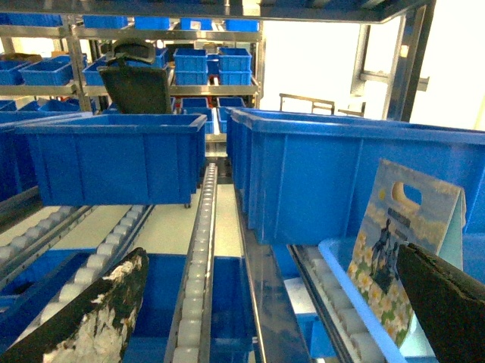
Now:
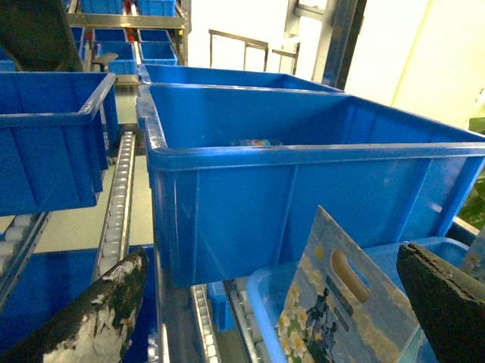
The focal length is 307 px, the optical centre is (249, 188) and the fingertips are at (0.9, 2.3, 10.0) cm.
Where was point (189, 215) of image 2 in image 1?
[276, 171]
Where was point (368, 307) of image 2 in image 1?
[421, 209]
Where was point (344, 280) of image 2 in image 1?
[402, 203]
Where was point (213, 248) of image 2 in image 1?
[292, 207]
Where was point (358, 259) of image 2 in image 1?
[411, 179]
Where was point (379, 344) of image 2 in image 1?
[430, 231]
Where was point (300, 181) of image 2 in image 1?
[365, 154]
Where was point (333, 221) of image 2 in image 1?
[391, 164]
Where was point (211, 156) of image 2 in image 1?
[296, 122]
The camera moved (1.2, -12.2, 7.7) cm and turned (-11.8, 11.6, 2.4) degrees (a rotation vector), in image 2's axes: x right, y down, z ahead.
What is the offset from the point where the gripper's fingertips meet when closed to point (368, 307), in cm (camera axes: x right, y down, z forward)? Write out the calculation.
Match in image 1: (421, 209)
Lens distortion: small
Corrected for the turn = (421, 209) rotated by (11.8, -11.6, -2.4) degrees = (347, 141)
Disparity in y = 141 − 307 = -166 px
Pixels from centre = 141 − 188 = -47 px
Depth = (focal length × move down − pixels from centre × move ahead) ÷ disparity = (307 × (-12.2) − (-47) × 7.7) ÷ (-166) = (-3745.4 − (-361.9)) ÷ (-166) = -3383.5 ÷ (-166) = 20.4 cm
Right of the camera = (x − centre x) × depth ÷ focal length = (368 − 249) × 20.4 ÷ 307 = 7.9 cm
Down from the camera = (y − centre y) × depth ÷ focal length = (307 − 188) × 20.4 ÷ 307 = 7.9 cm
From the fingertips = (right, down, depth) − fingertips = (7.9, 7.9, 20.4) − (0.9, 2.3, 10.0) = (7.0, 5.6, 10.4) cm
If I closed now, would that point be between the fingertips? no
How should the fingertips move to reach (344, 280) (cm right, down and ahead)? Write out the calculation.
Match in image 1: (402, 203)
Lens distortion: small
Corrected for the turn = (402, 203) rotated by (11.8, -11.6, -2.4) degrees = (331, 136)
Disparity in y = 136 − 280 = -144 px
Pixels from centre = 136 − 188 = -52 px
Depth = (focal length × move down − pixels from centre × move ahead) ÷ disparity = (307 × (-12.2) − (-52) × 7.7) ÷ (-144) = (-3745.4 − (-400.4)) ÷ (-144) = -3345 ÷ (-144) = 23.2 cm
Right of the camera = (x − centre x) × depth ÷ focal length = (344 − 249) × 23.2 ÷ 307 = 7.2 cm
Down from the camera = (y − centre y) × depth ÷ focal length = (280 − 188) × 23.2 ÷ 307 = 7.0 cm
From the fingertips = (right, down, depth) − fingertips = (7.2, 7.0, 23.2) − (0.9, 2.3, 10.0) = (6.3, 4.7, 13.2) cm
If I closed now, would that point be between the fingertips? no
